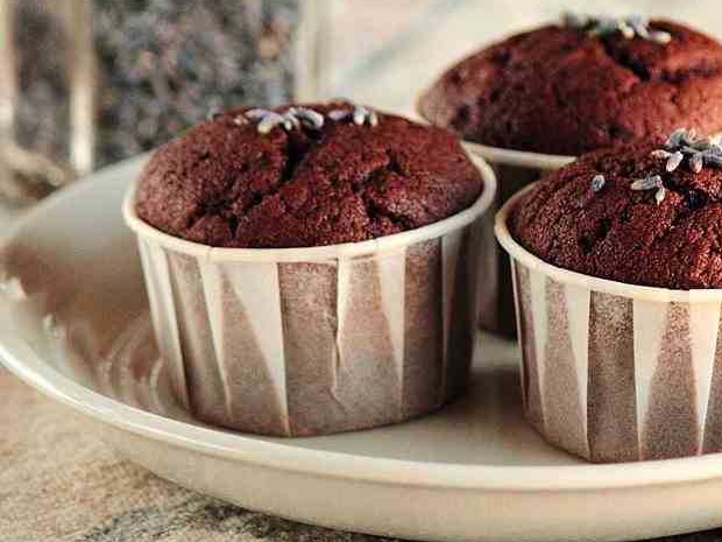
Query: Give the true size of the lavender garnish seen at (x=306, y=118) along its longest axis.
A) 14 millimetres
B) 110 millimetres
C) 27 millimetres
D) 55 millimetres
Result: C
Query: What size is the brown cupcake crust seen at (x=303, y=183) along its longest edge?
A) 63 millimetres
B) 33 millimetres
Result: A
